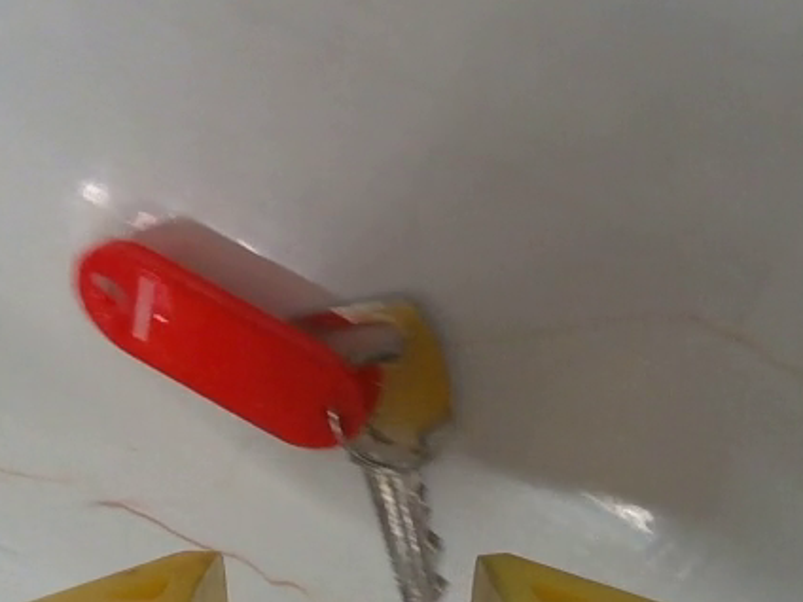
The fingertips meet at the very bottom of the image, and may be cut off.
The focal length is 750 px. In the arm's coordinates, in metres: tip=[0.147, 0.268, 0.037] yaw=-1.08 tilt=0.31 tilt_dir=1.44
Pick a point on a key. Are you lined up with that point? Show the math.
Key: at (400, 512)
Where the gripper would land: (387, 496)
Offset right in the image ≈ 0.002 m
Offset up in the image ≈ -0.002 m
Image right, in the arm's axes = (cos(yaw), sin(yaw)) = (cos(-1.08), sin(-1.08)) = (0.471, -0.882)
Image up, in the arm's axes = (-sin(yaw), cos(yaw)) = (0.882, 0.471)
Move = offset right × image right + offset up × image up = 0.002 × (0.471, -0.882) + (-0.002) × (0.882, 0.471) = (-0.001, -0.003) m
New position = tip + move = (0.147, 0.268) + (-0.001, -0.003) = (0.146, 0.265) m
Distance to move = √((-0.001)² + (-0.003)²) = 0.003 m
Lined up (within 0.02 m)? 0.003 < 0.02, so yes
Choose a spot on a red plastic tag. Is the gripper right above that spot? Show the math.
Red plastic tag: at (220, 341)
Where the gripper would land: (387, 496)
Offset right in the image ≈ -0.023 m
Offset up in the image ≈ 0.026 m
Image right, in the arm's axes = (cos(yaw), sin(yaw)) = (cos(-1.08), sin(-1.08)) = (0.471, -0.882)
Image up, in the arm's axes = (-sin(yaw), cos(yaw)) = (0.882, 0.471)
Move = offset right × image right + offset up × image up = -0.023 × (0.471, -0.882) + 0.026 × (0.882, 0.471) = (0.012, 0.033) m
New position = tip + move = (0.147, 0.268) + (0.012, 0.033) = (0.159, 0.301) m
Distance to move = √(0.012² + 0.033²) = 0.035 m
Lined up (within 0.02 m)? 0.035 ≥ 0.02, so no
